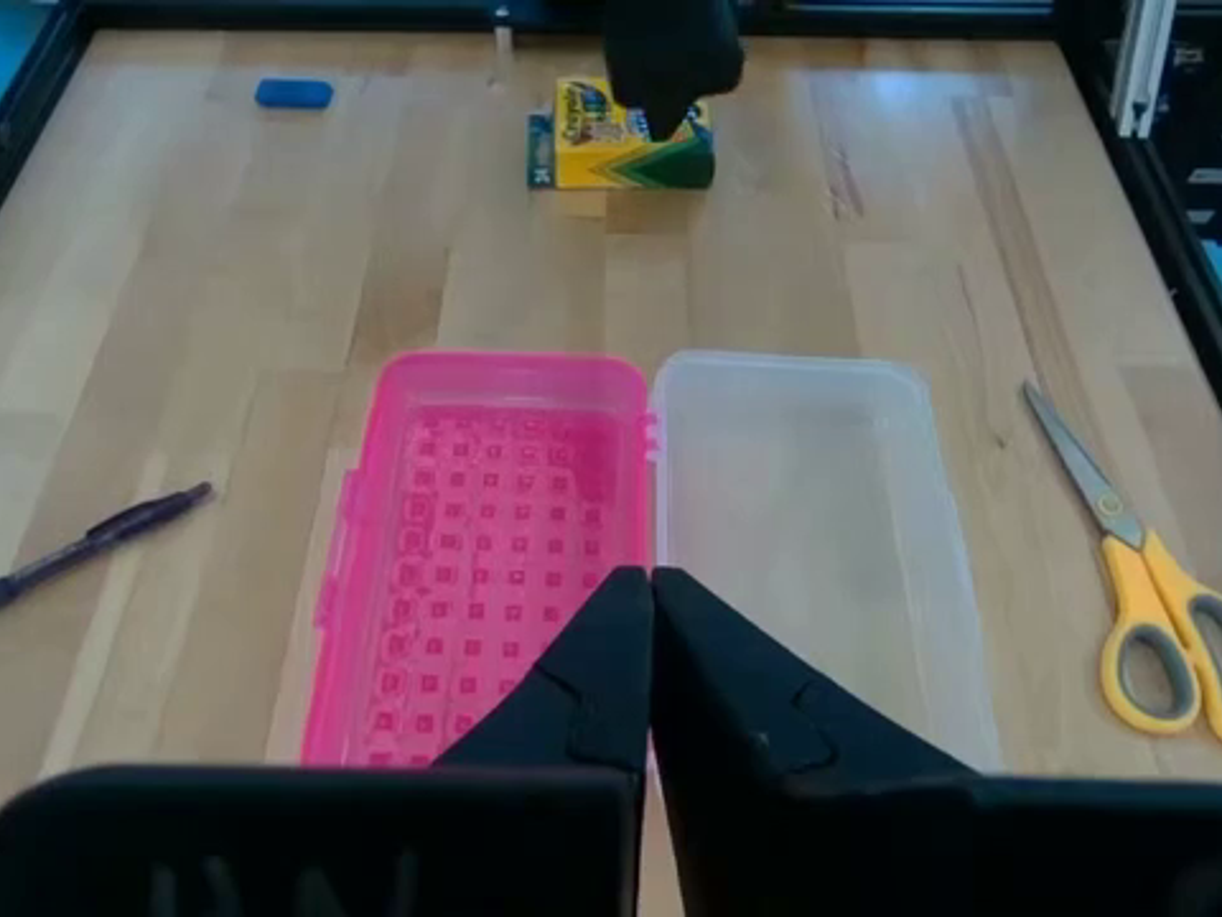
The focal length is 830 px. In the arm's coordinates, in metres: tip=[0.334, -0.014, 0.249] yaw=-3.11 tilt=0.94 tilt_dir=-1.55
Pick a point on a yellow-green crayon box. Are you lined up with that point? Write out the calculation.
Yellow-green crayon box: at (602, 154)
Spot straight below the gripper: (597, 879)
Offset right in the image ≈ 0.008 m
Offset up in the image ≈ 0.393 m
Image right, in the arm's axes = (cos(yaw), sin(yaw)) = (cos(-3.11), sin(-3.11)) = (-1.000, -0.032)
Image up, in the arm's axes = (-sin(yaw), cos(yaw)) = (0.032, -1.000)
Move = offset right × image right + offset up × image up = 0.008 × (-1.000, -0.032) + 0.393 × (0.032, -1.000) = (0.005, -0.393) m
Goal = tip + move = (0.334, -0.014) + (0.005, -0.393) = (0.339, -0.407) m
Distance to move = √(0.005² + (-0.393)²) = 0.393 m
Lined up (within 0.02 m)? 0.393 ≥ 0.02, so no
